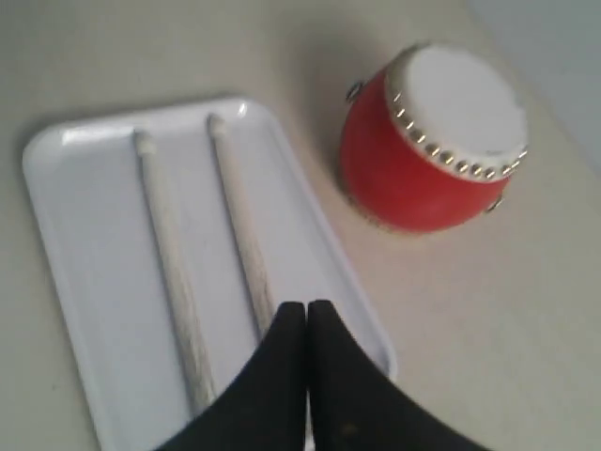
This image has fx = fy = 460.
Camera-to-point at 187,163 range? 36.1 cm
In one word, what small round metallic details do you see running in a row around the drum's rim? Studs
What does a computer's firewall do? It monitors network traffic and blocks connections that its rules don't allow.
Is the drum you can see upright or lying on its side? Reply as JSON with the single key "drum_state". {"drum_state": "upright"}
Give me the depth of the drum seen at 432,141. 30.5 cm
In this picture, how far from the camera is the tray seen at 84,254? 30.5 cm
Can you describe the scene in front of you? I see a shallow white tray with two thin, pale sticks lying in it, and a small red drum with a white top beside it. They are on a plain beige surface. The dark tips of my gripper show at the bottom of the view.
